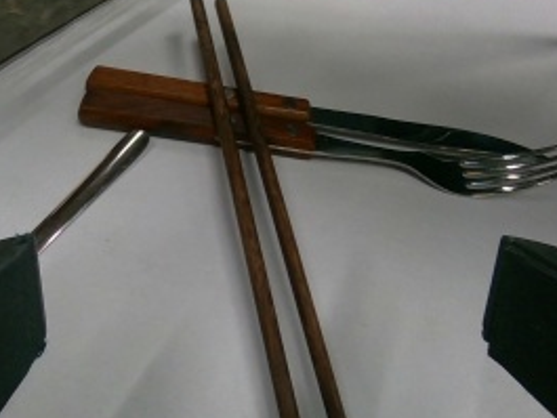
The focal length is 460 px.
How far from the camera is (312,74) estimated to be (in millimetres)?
236

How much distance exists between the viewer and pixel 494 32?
305mm

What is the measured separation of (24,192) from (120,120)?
1.89 inches

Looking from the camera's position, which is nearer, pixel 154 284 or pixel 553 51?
pixel 154 284

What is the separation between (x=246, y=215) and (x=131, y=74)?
8.8cm

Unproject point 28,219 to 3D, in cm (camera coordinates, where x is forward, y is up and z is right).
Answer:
(14.6, -0.4, -8.5)

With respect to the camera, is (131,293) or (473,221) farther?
(473,221)

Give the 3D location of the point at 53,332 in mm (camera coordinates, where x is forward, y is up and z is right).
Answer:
(123, -36, -64)

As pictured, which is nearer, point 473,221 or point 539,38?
point 473,221

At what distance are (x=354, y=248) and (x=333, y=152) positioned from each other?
0.146 feet

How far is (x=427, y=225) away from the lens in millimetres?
180

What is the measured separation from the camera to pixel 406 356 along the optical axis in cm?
14.1

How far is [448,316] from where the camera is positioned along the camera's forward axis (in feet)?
0.51

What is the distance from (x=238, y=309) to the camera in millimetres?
140

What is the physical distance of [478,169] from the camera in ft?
0.66

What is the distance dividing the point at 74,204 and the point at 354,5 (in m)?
0.23

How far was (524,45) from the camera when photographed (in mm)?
299
